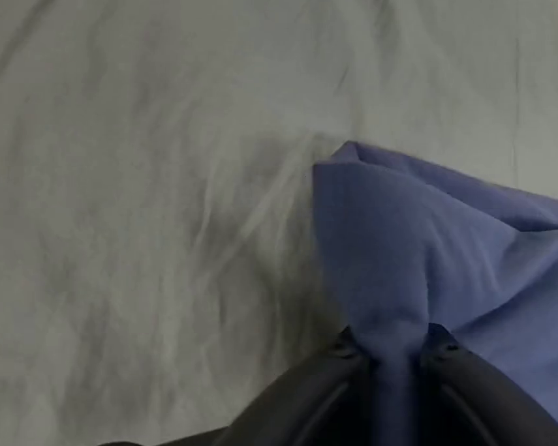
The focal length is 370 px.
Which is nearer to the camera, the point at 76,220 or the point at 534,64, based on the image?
the point at 76,220

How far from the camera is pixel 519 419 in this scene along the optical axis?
0.183 ft

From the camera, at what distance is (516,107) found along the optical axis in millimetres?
189

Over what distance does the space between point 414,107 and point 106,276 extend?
141 millimetres

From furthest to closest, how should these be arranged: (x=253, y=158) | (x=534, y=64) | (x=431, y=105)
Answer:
1. (x=534, y=64)
2. (x=431, y=105)
3. (x=253, y=158)

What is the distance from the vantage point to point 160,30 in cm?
12.2

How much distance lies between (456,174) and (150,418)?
0.484 feet

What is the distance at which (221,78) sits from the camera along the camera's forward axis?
0.127 meters

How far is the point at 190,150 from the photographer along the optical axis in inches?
4.67

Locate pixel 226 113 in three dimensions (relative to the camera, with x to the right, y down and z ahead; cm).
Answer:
(-1.9, -3.7, 12.5)

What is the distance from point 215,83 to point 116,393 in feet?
0.338

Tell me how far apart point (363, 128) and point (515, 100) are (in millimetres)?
127

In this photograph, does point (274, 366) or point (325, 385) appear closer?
point (325, 385)

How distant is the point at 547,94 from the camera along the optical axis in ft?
0.685

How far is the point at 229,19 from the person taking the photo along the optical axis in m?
0.133

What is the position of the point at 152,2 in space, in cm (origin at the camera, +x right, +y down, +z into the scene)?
(-5.4, -7.9, 12.3)

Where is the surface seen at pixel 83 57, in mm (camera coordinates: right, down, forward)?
(-71, -51, 111)

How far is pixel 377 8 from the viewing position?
0.534ft

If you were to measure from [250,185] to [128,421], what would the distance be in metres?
0.083

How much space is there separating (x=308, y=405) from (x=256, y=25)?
13.3cm

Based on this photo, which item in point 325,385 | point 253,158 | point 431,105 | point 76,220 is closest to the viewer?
point 325,385

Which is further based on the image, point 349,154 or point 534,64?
point 534,64

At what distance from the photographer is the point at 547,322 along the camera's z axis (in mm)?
131
